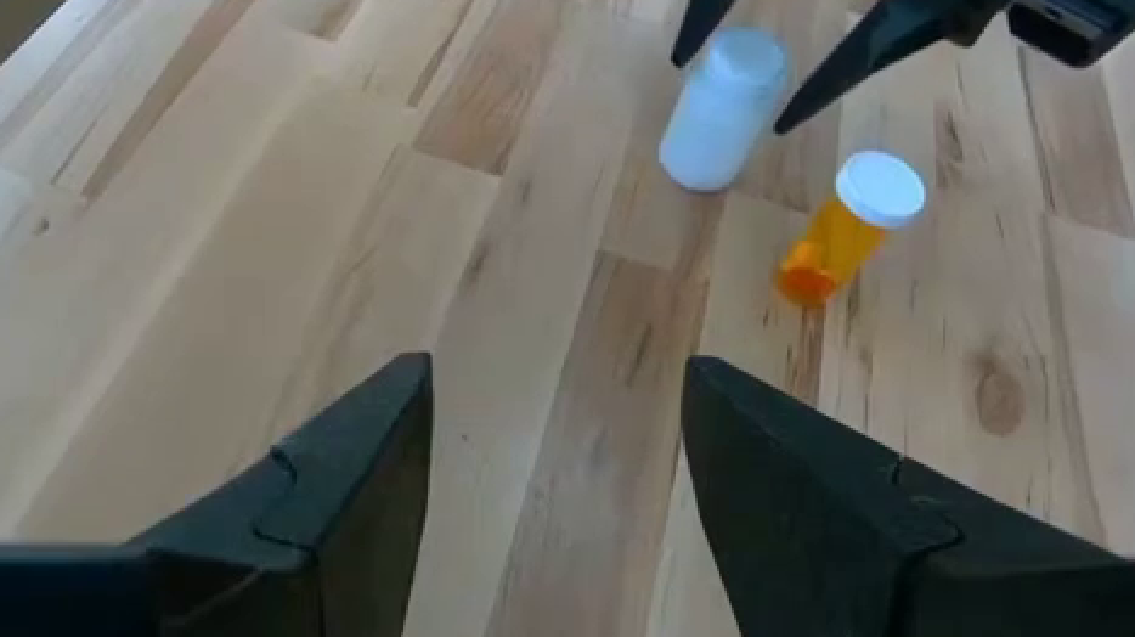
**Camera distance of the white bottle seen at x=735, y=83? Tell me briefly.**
It's roughly 27.8 cm from the lens.

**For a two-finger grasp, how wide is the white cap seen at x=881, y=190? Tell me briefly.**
I'd put it at 2.6 cm.

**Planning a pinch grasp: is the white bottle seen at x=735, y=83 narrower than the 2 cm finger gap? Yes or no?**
no

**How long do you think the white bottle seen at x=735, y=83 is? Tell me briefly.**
6.4 cm end to end.

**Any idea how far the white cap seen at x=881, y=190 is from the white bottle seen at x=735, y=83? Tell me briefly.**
They're about 6.2 cm apart.

